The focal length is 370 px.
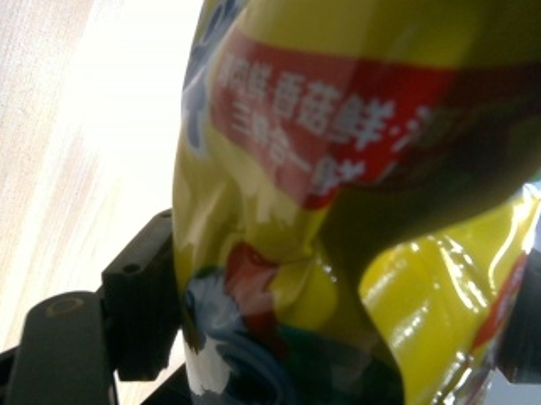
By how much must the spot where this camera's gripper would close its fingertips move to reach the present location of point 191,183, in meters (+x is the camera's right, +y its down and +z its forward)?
(-0.027, -0.010, -0.044)

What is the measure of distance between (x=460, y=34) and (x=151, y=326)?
0.237ft

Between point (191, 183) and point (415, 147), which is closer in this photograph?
point (415, 147)

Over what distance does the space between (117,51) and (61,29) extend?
0.129 ft

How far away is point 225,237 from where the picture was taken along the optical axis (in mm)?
63

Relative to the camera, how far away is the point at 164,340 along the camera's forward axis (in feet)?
0.258

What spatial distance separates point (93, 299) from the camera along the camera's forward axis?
7.1 cm

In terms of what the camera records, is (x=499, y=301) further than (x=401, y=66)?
Yes

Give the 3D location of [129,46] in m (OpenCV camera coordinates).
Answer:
(-0.083, -0.092, 0.217)

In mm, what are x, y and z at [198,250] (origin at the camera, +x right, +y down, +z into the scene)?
(-13, 9, 67)

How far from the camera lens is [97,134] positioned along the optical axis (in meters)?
0.218

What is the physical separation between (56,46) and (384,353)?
0.192 m

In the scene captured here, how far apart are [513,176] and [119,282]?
0.069 m

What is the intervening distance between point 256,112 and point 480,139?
31 millimetres

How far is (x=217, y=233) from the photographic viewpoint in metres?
0.064

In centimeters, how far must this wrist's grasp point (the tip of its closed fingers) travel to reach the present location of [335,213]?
6.1

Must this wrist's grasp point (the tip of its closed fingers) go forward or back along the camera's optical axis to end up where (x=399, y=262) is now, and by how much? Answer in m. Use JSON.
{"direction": "back", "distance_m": 0.057}

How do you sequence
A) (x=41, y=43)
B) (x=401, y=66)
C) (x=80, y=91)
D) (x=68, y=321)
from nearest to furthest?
(x=401, y=66)
(x=68, y=321)
(x=41, y=43)
(x=80, y=91)

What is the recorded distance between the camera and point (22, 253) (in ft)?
0.653

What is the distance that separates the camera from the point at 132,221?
0.291 metres

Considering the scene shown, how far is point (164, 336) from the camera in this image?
0.079 metres

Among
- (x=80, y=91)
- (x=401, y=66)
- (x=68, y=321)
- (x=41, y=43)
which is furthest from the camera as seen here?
(x=80, y=91)

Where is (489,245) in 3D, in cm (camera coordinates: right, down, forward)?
(3.8, 0.7, 6.2)

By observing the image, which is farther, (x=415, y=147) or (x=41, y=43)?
(x=41, y=43)

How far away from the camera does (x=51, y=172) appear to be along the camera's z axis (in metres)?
0.197

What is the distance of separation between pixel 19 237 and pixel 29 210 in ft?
0.049

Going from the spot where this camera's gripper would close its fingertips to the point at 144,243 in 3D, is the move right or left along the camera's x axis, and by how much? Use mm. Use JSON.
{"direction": "left", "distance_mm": 40}
